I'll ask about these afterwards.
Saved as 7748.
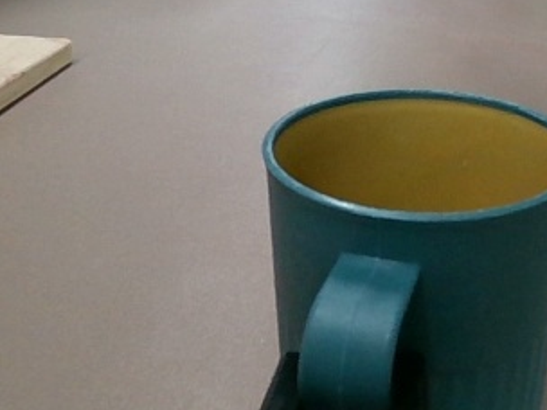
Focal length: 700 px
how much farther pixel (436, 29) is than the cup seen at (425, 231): 59.2 cm
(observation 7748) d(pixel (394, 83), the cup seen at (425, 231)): 41.8 cm
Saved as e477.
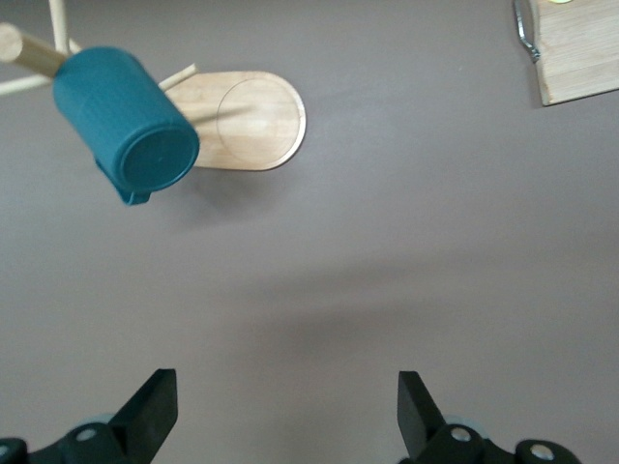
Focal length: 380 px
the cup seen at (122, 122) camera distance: 27.6 cm
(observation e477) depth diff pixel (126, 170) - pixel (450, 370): -27.2 cm
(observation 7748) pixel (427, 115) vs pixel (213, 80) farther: pixel (213, 80)
